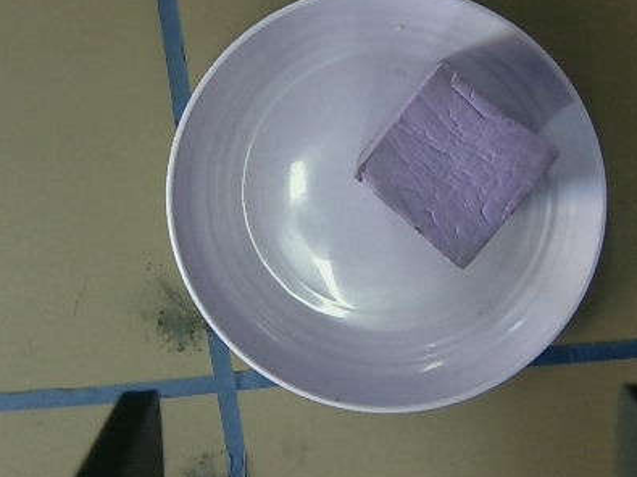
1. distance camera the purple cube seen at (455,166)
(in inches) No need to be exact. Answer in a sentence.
Along the camera's viewing axis, the purple cube seen at (455,166) is 12 inches out.
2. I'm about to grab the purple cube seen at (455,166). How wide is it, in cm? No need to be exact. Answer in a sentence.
The breadth of the purple cube seen at (455,166) is about 6 centimetres.
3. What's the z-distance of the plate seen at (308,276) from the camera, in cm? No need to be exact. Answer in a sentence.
The distance between the lens and the plate seen at (308,276) is 37 centimetres.
